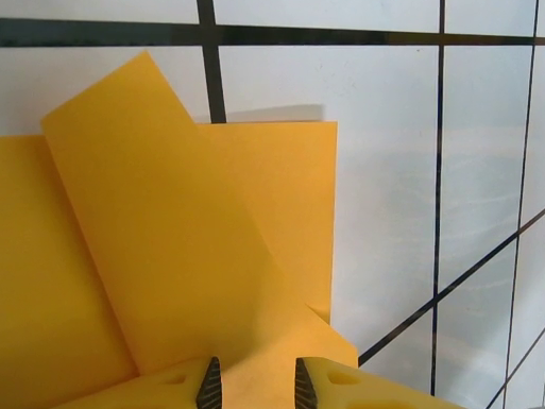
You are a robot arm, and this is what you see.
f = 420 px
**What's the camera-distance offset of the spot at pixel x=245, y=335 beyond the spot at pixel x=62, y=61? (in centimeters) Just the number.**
3.0

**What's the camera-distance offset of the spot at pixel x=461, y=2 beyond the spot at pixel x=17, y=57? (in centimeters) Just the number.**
9.6

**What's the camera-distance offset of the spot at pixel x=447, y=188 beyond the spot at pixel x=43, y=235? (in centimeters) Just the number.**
10.3

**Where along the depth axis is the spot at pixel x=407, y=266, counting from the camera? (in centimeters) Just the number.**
15.3

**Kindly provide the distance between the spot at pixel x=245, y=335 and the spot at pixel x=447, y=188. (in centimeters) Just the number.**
11.1

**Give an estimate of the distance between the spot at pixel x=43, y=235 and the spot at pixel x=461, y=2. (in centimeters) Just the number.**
15.9

